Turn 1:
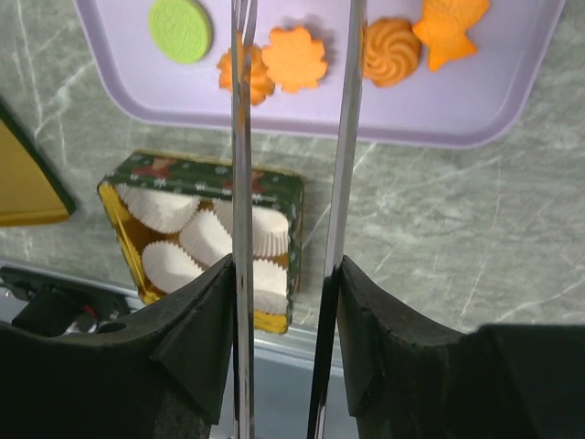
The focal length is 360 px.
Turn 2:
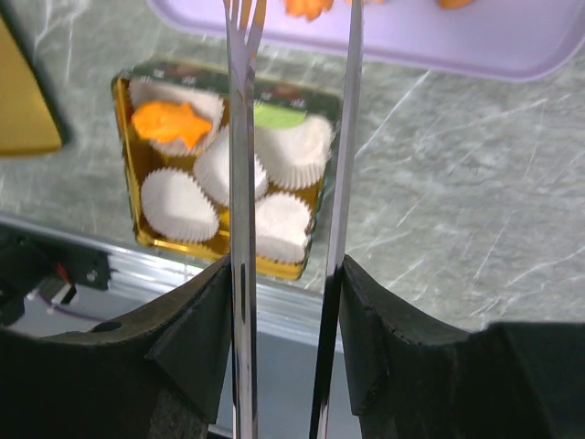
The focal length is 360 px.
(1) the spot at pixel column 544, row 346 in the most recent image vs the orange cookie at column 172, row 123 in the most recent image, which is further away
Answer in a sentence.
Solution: Between the spot at pixel column 544, row 346 in the most recent image and the orange cookie at column 172, row 123 in the most recent image, the object deeper in the scene is the orange cookie at column 172, row 123 in the most recent image.
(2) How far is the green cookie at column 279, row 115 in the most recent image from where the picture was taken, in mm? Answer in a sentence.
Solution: In camera coordinates, the green cookie at column 279, row 115 in the most recent image has a depth of 279 mm.
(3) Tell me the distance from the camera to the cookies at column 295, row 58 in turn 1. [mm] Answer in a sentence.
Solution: The cookies at column 295, row 58 in turn 1 appears at a camera distance of 236 mm.
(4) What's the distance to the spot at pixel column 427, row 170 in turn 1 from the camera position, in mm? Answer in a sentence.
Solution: Relative to the camera, the spot at pixel column 427, row 170 in turn 1 sits at a depth of 285 mm.
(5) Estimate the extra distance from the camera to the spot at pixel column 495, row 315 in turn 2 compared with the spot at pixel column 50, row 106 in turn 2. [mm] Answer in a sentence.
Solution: The extra depth of the spot at pixel column 495, row 315 in turn 2 over the spot at pixel column 50, row 106 in turn 2 is 63 mm.
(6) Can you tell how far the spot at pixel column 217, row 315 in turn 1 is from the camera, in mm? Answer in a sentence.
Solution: The camera is separated from the spot at pixel column 217, row 315 in turn 1 by 107 mm.
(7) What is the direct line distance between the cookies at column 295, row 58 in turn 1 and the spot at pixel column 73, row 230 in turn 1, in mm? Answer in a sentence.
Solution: As the crow flies, the cookies at column 295, row 58 in turn 1 to the spot at pixel column 73, row 230 in turn 1 is 360 mm.
